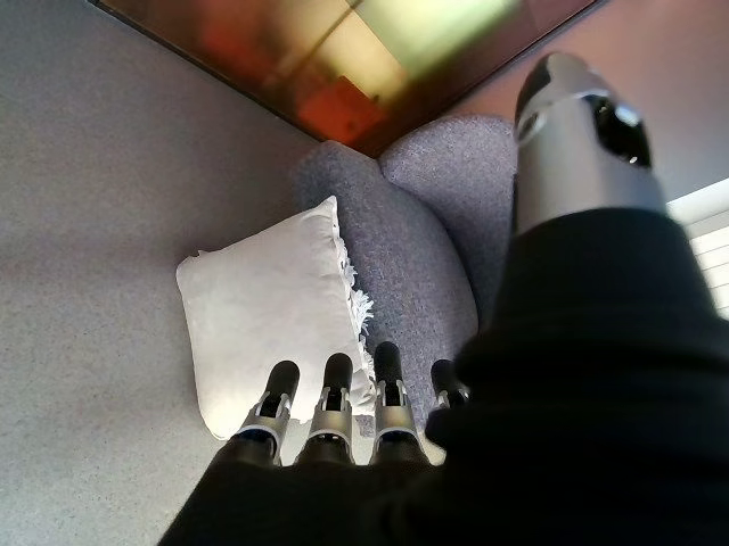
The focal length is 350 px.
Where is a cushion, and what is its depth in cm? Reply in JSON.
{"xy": [271, 298], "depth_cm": 60.4}
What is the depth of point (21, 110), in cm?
64.8
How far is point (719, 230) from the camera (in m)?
1.339
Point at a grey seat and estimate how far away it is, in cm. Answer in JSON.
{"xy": [426, 207], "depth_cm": 104.3}
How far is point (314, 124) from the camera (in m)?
1.419
